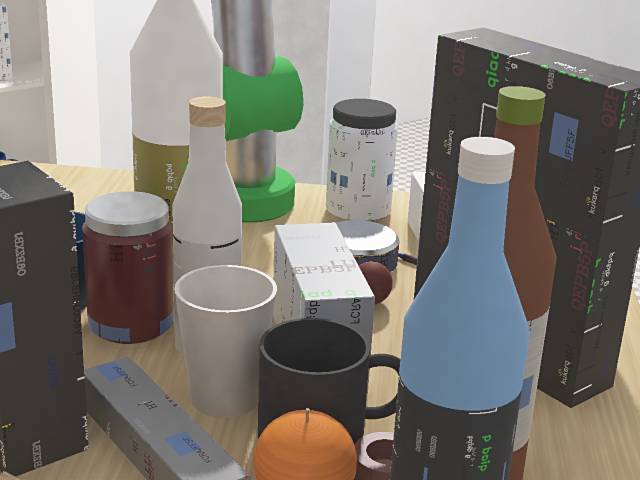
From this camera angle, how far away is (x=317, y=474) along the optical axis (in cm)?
71.4

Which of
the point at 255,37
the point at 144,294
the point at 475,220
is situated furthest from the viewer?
the point at 255,37

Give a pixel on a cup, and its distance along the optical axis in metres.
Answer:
(224, 335), 0.811 metres

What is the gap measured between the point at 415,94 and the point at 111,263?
12.049ft

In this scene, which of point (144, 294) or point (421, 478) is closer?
point (421, 478)

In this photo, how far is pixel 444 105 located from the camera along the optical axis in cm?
92.3

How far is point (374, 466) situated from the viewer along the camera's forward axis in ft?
2.537

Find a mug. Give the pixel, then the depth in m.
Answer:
(319,389), 0.770 m

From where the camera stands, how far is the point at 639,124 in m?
0.799

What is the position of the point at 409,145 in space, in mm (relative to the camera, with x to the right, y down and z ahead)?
(363, -384, 4233)

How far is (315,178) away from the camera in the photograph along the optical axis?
2855 mm

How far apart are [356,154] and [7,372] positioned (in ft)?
1.817

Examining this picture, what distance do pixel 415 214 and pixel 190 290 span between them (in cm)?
40.7

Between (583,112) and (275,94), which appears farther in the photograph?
(275,94)

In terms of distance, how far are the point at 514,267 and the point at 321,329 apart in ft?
0.664

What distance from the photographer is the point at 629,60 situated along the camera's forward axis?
537.0cm

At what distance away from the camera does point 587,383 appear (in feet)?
2.924

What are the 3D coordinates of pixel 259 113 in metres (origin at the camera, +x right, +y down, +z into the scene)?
(-0.068, -0.142, 1.170)

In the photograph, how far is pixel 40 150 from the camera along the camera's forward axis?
2.419m
